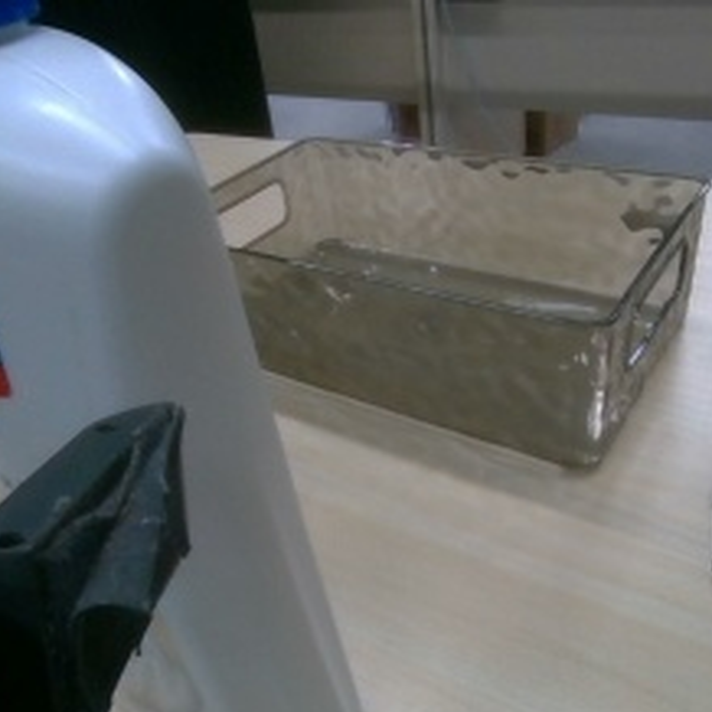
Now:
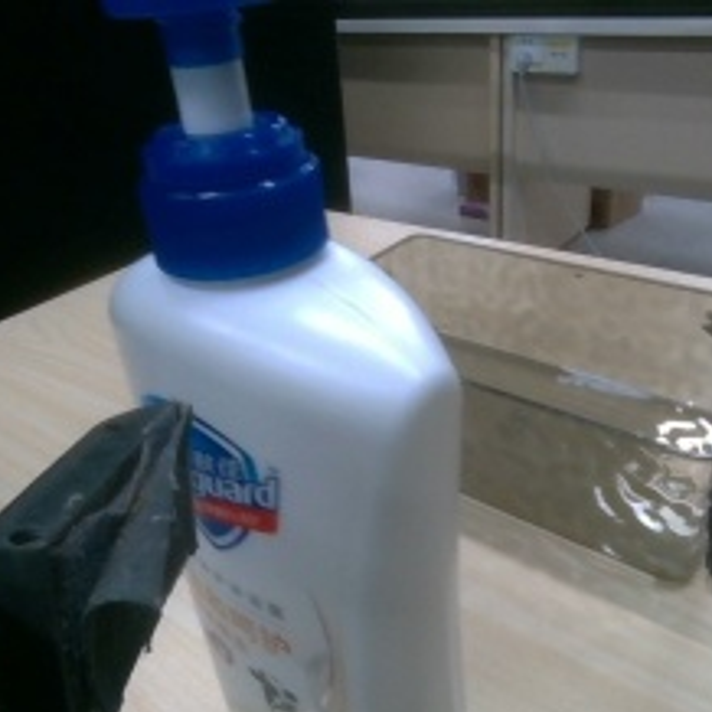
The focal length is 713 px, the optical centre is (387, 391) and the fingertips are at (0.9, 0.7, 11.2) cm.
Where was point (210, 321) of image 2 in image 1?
out of view
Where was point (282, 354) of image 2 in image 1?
out of view
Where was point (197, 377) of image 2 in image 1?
out of view
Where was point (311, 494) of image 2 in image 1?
[29, 334]
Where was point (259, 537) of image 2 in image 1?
out of view
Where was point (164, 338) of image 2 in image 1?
out of view
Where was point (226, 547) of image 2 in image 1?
out of view
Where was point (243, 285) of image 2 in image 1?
out of view
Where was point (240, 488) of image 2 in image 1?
out of view
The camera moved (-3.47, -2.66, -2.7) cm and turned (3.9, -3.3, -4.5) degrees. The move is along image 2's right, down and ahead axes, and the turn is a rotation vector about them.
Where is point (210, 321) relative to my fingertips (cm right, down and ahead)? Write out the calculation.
In image 1: out of view, so can't triangulate
Estimated depth ~ 14.0 cm
Right of the camera = (x - centre x) * depth / focal length = (210 - 387) * 14.0 / 713 = -3.5 cm
Down from the camera = (y - centre y) * depth / focal length = (321 - 391) * 14.0 / 713 = -1.4 cm
From the fingertips = (right, down, depth) - fingertips = (-3.5, -1.4, 14.0) - (0.9, 0.7, 11.2) = (-4.4, -2.1, 2.8) cm
If I closed now, would that point be between the fingertips? no
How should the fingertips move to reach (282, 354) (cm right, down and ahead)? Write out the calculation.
In image 1: out of view, so can't triangulate
Estimated depth ~ 13.5 cm
Right of the camera = (x - centre x) * depth / focal length = (282 - 387) * 13.5 / 713 = -2.0 cm
Down from the camera = (y - centre y) * depth / focal length = (354 - 391) * 13.5 / 713 = -0.7 cm
From the fingertips = (right, down, depth) - fingertips = (-2.0, -0.7, 13.5) - (0.9, 0.7, 11.2) = (-2.9, -1.4, 2.3) cm
If I closed now, would that point be between the fingertips? no
